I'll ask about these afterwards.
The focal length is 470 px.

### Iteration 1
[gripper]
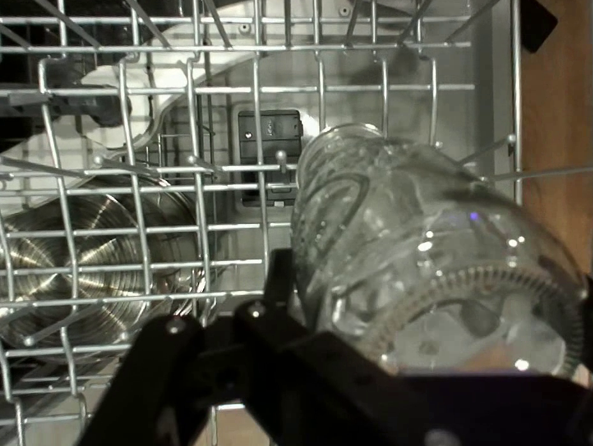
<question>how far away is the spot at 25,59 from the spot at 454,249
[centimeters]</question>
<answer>Roughly 32.6 centimetres</answer>
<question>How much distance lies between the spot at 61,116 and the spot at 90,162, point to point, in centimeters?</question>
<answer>Roughly 3.5 centimetres</answer>
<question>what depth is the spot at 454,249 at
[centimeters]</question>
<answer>Roughly 11.8 centimetres</answer>

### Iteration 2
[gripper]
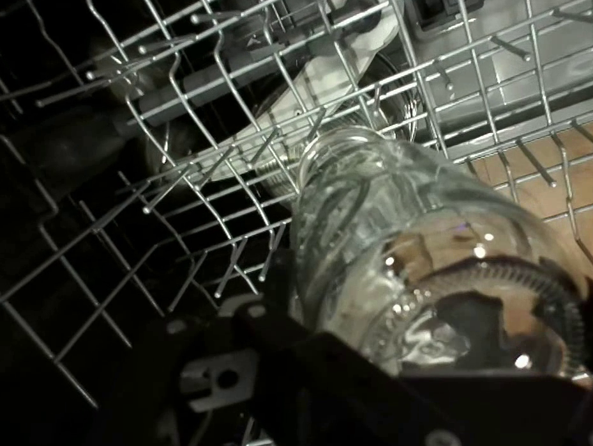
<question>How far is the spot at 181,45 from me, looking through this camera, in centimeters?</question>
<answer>Roughly 37.0 centimetres</answer>
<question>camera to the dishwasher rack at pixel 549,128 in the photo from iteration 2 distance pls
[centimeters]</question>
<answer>Roughly 35.1 centimetres</answer>

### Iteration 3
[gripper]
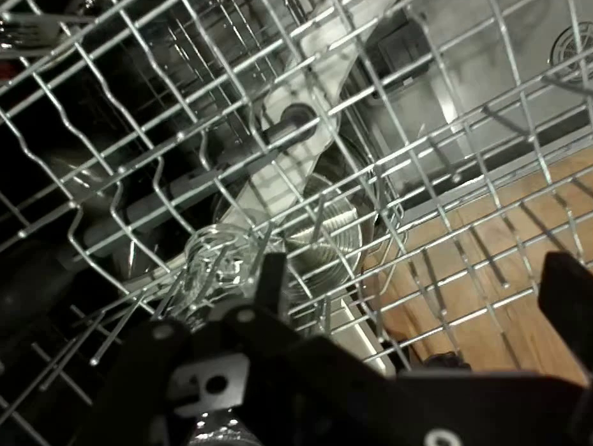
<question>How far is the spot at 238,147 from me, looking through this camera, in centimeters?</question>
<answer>Roughly 33.9 centimetres</answer>
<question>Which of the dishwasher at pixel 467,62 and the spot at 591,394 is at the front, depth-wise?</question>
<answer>The spot at 591,394</answer>

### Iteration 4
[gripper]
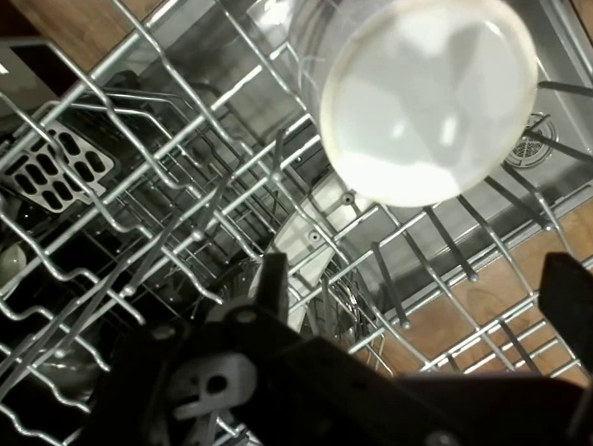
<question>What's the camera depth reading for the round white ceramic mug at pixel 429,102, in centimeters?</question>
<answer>Roughly 16.2 centimetres</answer>
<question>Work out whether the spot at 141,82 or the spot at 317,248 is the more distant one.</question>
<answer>The spot at 141,82</answer>
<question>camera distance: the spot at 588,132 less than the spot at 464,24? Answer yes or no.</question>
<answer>No</answer>

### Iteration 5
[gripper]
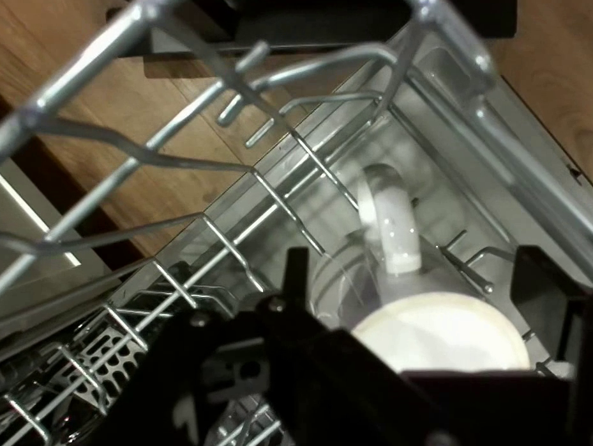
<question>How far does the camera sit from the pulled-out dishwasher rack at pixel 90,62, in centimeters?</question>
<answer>Roughly 9.5 centimetres</answer>
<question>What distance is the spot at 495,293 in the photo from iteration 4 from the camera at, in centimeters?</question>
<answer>Roughly 97.1 centimetres</answer>
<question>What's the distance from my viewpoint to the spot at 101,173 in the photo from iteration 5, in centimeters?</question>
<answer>Roughly 91.9 centimetres</answer>

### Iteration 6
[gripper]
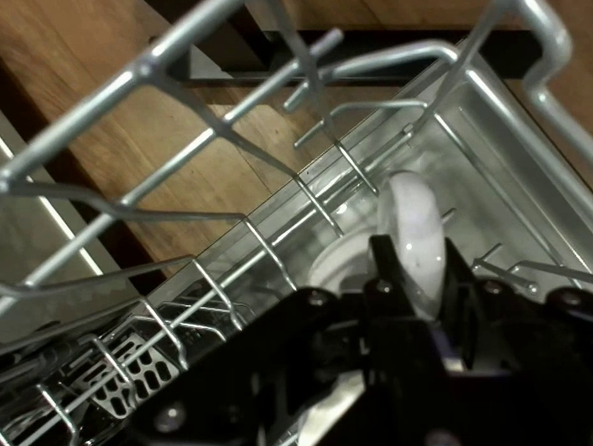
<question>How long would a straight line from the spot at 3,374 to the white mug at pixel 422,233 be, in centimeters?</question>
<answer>Roughly 20.7 centimetres</answer>
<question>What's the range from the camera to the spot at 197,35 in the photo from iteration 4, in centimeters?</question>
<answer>Roughly 61.6 centimetres</answer>
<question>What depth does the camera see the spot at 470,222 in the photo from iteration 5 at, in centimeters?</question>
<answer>Roughly 65.4 centimetres</answer>
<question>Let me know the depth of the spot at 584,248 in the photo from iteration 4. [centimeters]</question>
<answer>Roughly 94.5 centimetres</answer>
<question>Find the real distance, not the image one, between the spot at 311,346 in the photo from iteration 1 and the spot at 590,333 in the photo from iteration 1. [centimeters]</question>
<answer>Roughly 8.5 centimetres</answer>
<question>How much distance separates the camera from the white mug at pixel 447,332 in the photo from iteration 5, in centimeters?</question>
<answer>Roughly 16.9 centimetres</answer>
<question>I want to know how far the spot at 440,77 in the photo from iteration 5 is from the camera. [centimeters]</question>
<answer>Roughly 62.1 centimetres</answer>
